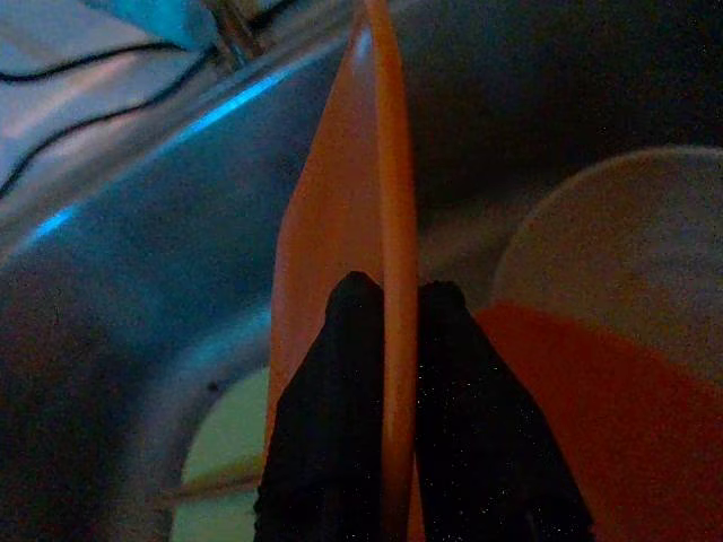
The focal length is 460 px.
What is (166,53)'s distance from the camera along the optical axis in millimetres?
318

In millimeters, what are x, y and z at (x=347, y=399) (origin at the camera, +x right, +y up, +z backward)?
(-1, -18, -62)

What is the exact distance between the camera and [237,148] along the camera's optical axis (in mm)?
287

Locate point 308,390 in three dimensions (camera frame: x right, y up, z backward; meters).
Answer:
(-0.007, -0.018, -0.065)

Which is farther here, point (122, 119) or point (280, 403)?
point (122, 119)

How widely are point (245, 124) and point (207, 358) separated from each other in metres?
0.178

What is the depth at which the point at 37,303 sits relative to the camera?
29.0cm

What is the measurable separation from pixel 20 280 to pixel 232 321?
13.6 cm

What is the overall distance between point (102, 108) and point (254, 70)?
0.133 meters

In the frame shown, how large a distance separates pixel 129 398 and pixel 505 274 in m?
0.277

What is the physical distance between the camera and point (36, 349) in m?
0.290

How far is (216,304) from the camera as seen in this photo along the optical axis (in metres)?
0.347

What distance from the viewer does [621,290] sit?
239 millimetres

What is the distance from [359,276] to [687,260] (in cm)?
21.4

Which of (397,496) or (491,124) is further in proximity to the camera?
(491,124)

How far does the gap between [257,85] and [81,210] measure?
0.458 feet

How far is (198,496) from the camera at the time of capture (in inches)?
10.71

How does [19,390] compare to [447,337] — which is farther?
[19,390]

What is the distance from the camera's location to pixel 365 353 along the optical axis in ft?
0.228

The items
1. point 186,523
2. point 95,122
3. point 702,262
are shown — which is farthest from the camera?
point 95,122

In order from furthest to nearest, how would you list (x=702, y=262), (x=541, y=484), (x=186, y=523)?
1. (x=186, y=523)
2. (x=702, y=262)
3. (x=541, y=484)

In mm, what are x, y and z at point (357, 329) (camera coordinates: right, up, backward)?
(0, -10, -73)

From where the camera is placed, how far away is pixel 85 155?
0.303 m
